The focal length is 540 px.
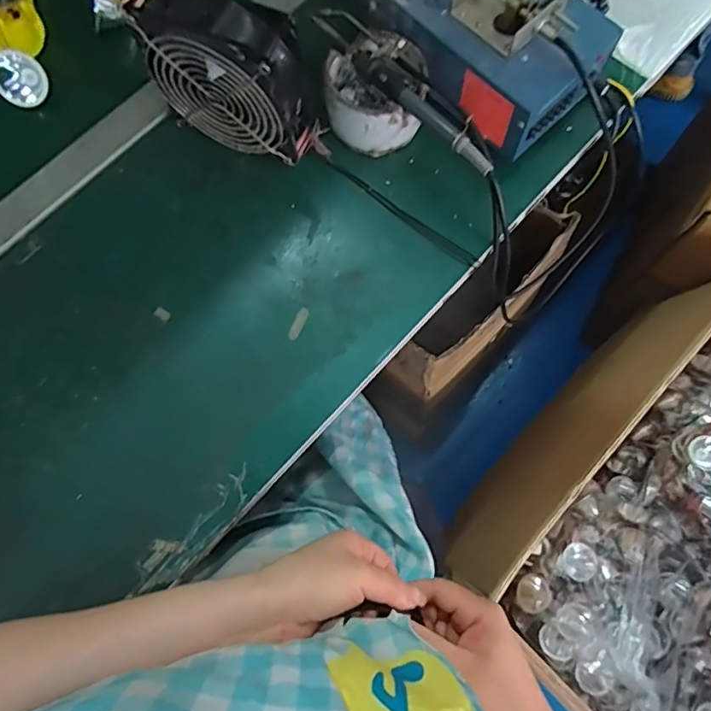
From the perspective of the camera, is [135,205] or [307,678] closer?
[307,678]

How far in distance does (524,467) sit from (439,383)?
0.580ft

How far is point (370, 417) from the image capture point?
607 millimetres

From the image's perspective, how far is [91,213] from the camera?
0.476 meters

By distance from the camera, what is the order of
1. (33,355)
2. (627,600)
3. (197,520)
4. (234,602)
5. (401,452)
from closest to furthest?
(234,602), (197,520), (33,355), (627,600), (401,452)

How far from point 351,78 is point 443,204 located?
14.5cm

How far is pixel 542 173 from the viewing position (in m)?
0.466

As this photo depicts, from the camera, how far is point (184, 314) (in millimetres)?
450

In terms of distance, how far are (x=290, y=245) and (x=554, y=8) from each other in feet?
0.897

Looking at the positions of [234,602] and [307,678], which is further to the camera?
[234,602]

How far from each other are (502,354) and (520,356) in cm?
4.1

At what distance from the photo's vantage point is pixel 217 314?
0.446m

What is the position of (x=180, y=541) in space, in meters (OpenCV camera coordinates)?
(-0.126, 0.135, 0.400)

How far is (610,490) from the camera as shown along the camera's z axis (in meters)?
0.783

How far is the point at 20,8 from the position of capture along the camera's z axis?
526 mm

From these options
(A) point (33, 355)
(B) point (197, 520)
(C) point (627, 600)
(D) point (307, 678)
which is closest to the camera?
(D) point (307, 678)

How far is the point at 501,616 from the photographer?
0.342 meters

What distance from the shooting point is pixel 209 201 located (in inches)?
18.72

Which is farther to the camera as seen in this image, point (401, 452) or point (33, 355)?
point (401, 452)

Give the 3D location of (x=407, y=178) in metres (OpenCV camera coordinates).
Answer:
(0.046, -0.155, 0.474)

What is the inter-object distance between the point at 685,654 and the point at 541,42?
0.664 meters

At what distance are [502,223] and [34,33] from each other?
468 millimetres

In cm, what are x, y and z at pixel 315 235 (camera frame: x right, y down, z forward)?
(-3.3, -10.1, 46.0)
